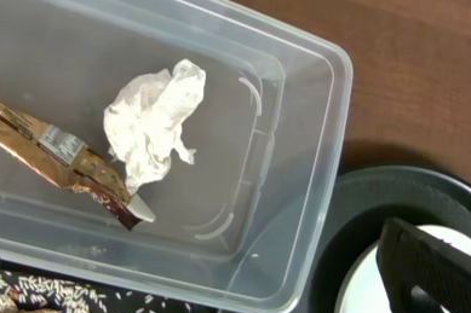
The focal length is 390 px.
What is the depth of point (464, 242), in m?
0.384
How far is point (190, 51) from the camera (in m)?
0.355
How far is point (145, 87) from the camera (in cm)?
30.7
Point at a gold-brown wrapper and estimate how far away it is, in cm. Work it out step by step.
Location: (46, 148)
Edge pixels: (39, 174), (65, 131)
Span in pixels = √((65 - 39)² + (174 - 131)²) = 50 px
Real span ≈ 3.7 cm
Distance = focal length · real span / span in pixels = 390 · 3.7 / 50 = 28.9 cm
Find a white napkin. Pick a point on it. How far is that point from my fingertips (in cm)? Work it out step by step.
Where the fingertips would meet: at (187, 241), depth ≈ 9.5 cm
White napkin: at (156, 102), depth ≈ 30.1 cm
Forward = object depth - fingertip depth = 30.1 - 9.5 = 20.6 cm
Right of the fingertips ≈ -2.5 cm
Down from the fingertips ≈ -3.4 cm
Distance = √(forward² + right² + down²) = √(20.6² + (-2.5)² + (-3.4)²) = 21.0 cm
